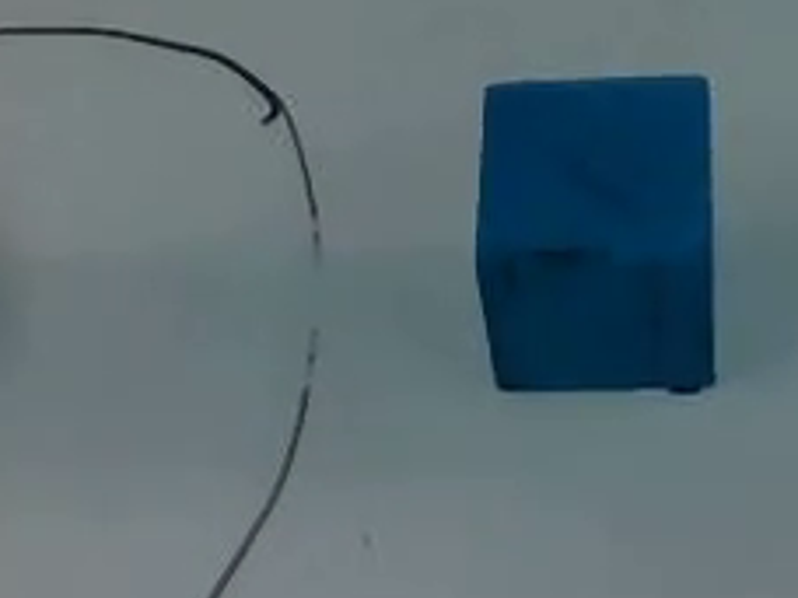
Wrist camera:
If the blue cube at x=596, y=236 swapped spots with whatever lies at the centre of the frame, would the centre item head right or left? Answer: Right
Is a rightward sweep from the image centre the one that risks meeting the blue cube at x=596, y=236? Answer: Yes
